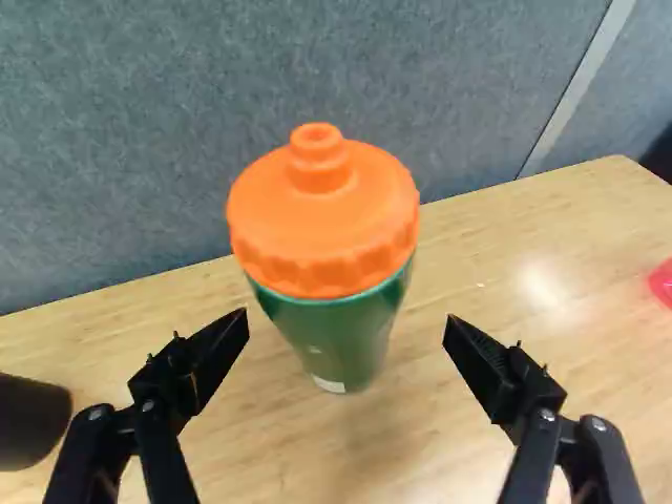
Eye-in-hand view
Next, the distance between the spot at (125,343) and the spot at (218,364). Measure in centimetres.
20.7
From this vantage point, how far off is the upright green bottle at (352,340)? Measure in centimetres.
11.1
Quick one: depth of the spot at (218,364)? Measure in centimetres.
14.1
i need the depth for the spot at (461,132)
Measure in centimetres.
32.6
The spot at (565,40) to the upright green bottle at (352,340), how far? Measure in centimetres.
40.8
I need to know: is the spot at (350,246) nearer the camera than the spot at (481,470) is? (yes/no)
Yes
